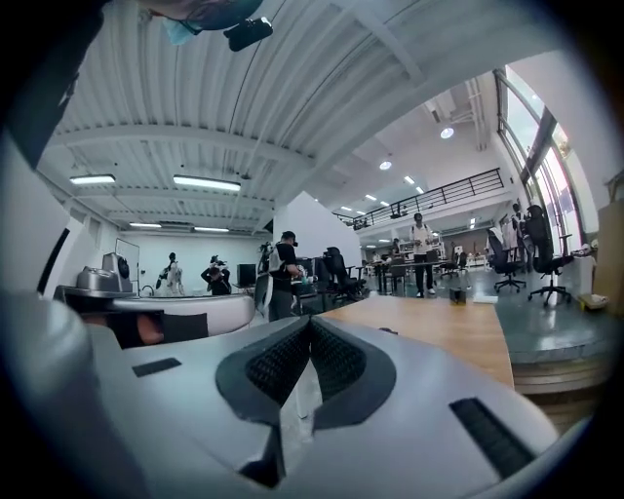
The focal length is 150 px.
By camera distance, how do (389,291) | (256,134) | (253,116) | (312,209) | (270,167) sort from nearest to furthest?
(253,116), (256,134), (270,167), (389,291), (312,209)

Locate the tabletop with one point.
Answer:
[440,335]

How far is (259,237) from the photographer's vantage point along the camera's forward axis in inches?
229.49

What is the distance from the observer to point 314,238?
450.3 centimetres

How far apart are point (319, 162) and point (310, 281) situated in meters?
1.950

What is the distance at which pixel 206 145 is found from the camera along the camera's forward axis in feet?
5.592

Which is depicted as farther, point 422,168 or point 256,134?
point 422,168

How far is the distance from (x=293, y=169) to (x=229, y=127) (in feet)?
4.535

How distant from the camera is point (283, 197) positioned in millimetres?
3429

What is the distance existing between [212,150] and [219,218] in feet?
10.791

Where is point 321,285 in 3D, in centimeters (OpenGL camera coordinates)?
(14.7, -60.0, -223.1)

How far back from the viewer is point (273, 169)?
259.2 cm

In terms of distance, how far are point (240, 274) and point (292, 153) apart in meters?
2.866

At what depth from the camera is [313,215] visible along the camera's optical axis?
4706mm

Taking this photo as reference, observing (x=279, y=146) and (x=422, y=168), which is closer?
(x=279, y=146)

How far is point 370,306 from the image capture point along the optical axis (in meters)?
1.085

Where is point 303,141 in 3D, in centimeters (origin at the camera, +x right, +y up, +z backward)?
(-12.3, 161.4, -199.6)

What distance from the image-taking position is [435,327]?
1.786ft
